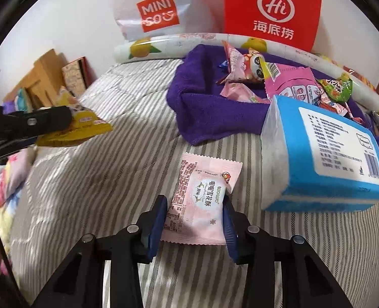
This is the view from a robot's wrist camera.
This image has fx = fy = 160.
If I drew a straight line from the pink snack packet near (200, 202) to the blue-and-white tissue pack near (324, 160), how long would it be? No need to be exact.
roughly 9cm
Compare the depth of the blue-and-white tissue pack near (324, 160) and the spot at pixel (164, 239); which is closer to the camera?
the blue-and-white tissue pack near (324, 160)
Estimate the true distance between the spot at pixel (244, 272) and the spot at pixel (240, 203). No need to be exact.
roughly 6cm
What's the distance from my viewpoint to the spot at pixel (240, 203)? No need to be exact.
roughly 12cm
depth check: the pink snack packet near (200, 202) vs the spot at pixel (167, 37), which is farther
the spot at pixel (167, 37)
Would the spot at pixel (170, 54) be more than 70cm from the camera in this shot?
no
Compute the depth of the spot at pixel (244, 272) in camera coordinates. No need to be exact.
roughly 9cm
